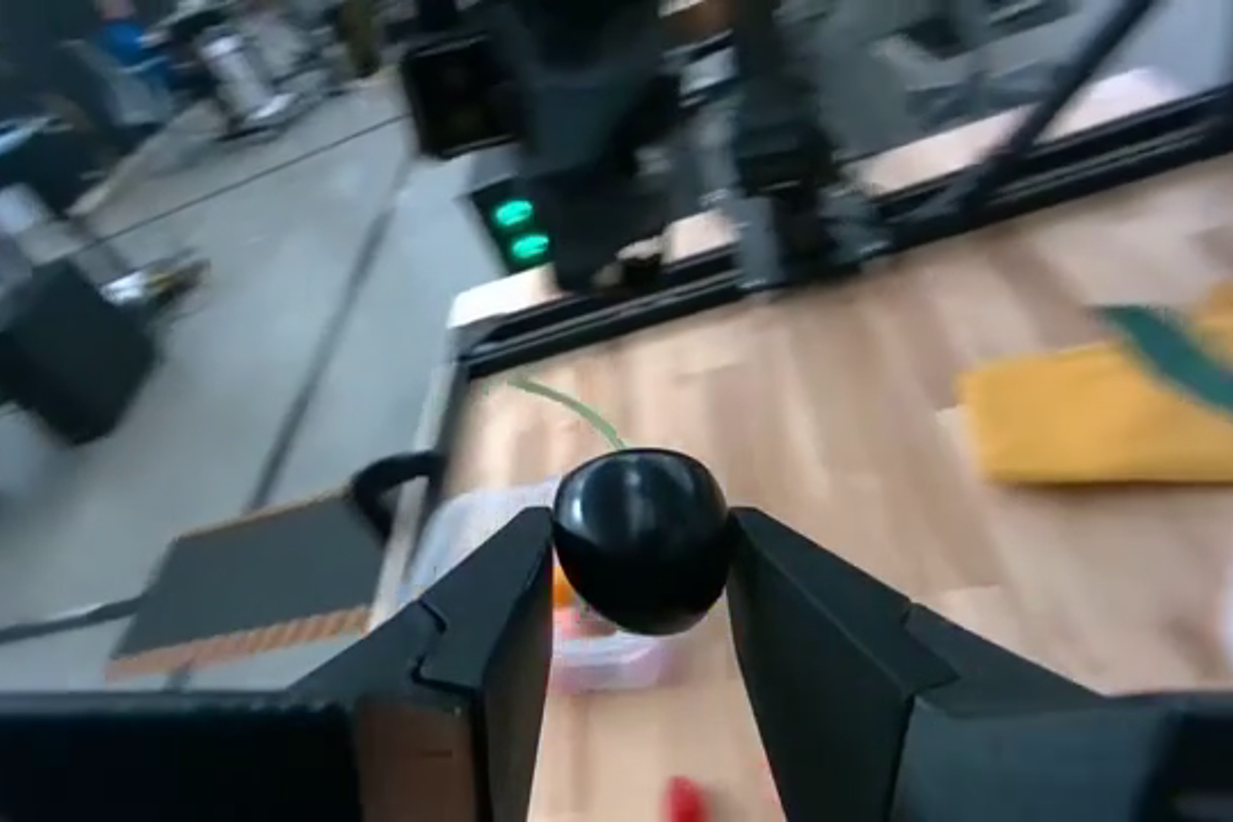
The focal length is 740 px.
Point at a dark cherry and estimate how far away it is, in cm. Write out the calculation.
Pixel: (642, 535)
Endpoints: (643, 450), (643, 633)
Apparent size = 633 - 450 = 183 px
Actual size ≈ 2.4 cm
Depth = focal length · actual size / apparent size = 740 · 2.4 / 183 = 9.7 cm
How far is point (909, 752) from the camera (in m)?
0.06
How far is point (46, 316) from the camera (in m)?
2.97
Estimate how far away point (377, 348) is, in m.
2.80
